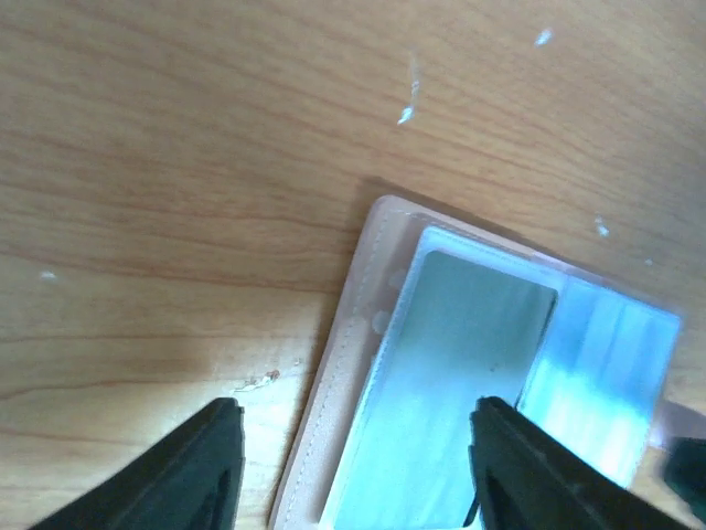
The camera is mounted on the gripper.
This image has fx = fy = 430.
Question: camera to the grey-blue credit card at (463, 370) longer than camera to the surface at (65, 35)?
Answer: Yes

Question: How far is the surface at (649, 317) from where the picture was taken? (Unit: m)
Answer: 0.172 meters

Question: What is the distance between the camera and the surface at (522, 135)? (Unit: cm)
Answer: 13.5 centimeters

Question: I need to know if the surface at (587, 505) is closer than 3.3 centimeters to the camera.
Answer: No

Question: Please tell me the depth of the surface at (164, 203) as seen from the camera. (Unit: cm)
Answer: 9.9 centimeters

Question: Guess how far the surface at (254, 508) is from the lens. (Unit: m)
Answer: 0.122 meters

